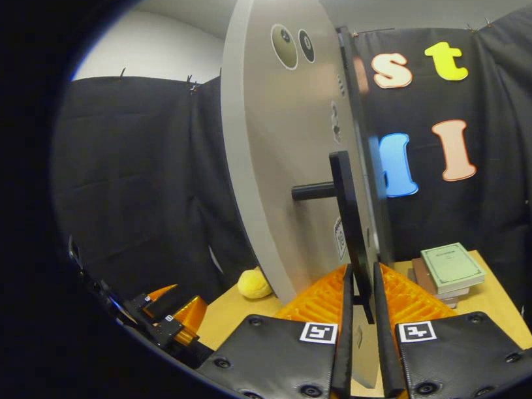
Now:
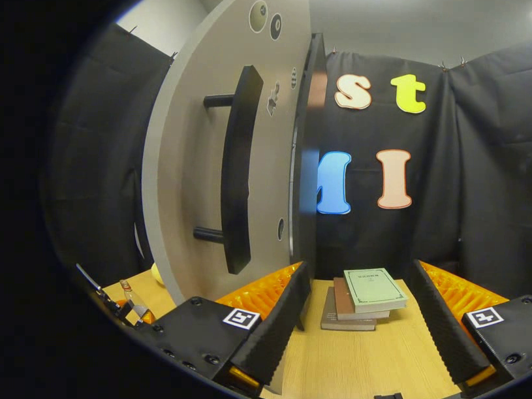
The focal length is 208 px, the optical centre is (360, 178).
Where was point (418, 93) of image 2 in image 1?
[455, 59]
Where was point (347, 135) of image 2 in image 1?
[398, 115]
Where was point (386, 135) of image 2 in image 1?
[437, 107]
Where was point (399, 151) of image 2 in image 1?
[453, 121]
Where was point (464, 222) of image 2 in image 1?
[529, 187]
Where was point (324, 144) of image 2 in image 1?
[379, 129]
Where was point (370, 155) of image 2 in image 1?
[426, 130]
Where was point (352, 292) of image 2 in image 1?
[433, 272]
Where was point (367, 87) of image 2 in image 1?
[403, 63]
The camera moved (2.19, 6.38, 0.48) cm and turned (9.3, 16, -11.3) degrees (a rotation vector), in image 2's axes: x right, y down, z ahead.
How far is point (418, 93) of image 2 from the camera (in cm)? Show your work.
Same point in image 1: (455, 59)
Lens distortion: too large to triangulate
Depth by eye: about 98.9 cm
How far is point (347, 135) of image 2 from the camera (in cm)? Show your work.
Same point in image 1: (398, 115)
Lens distortion: too large to triangulate
Depth by eye: about 90.3 cm
